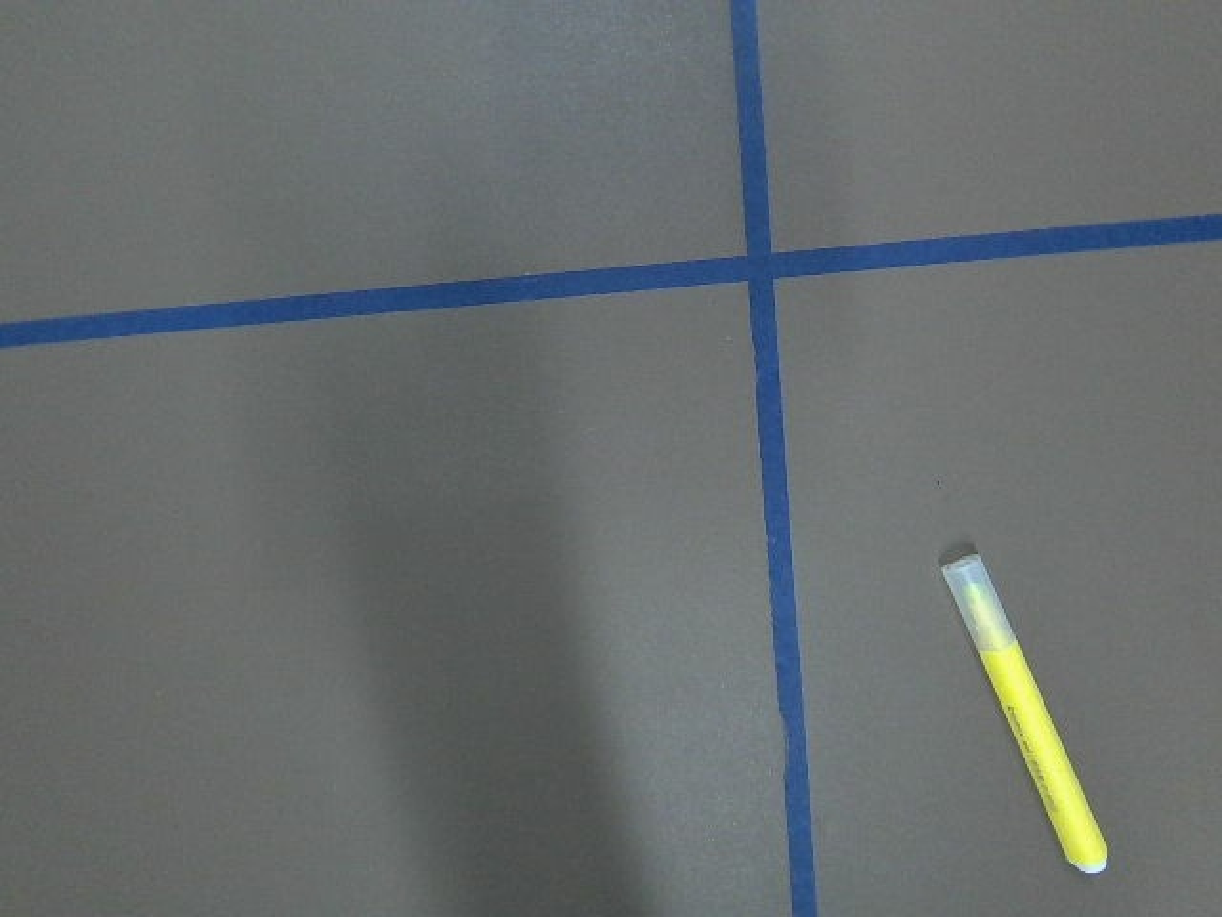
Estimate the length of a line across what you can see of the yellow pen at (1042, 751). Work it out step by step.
Physical size ~ 13.5 cm
Edge pixels: (960, 560), (1095, 872)
Apparent size = sqrt((1095 - 960)**2 + (872 - 560)**2) = 340 px
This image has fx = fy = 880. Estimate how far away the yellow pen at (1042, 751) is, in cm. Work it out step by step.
Depth = focal length * physical size / apparent size = 880 * 13.5 / 340 = 34.9 cm
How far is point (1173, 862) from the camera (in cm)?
35.7
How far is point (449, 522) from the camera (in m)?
0.36
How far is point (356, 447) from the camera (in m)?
0.37
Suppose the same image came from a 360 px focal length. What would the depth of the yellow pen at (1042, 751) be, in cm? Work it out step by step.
Depth = focal length * physical size / apparent size = 360 * 13.5 / 340 = 14.3 cm
